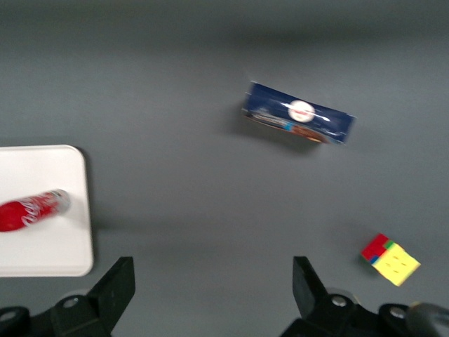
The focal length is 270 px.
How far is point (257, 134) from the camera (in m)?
0.513
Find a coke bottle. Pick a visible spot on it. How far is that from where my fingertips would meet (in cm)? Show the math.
Where the fingertips would meet: at (210, 261), depth ≈ 15.5 cm
Coke bottle: at (21, 213), depth ≈ 42.5 cm
Ahead = object depth - fingertip depth = 42.5 - 15.5 = 27.0 cm
Right of the fingertips ≈ -31.8 cm
Down from the fingertips ≈ 1.8 cm
Total distance = √(ahead² + right² + down²) = √(27.0² + (-31.8)² + 1.8²) = 41.8 cm
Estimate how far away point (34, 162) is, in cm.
54.0
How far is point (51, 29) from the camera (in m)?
0.517
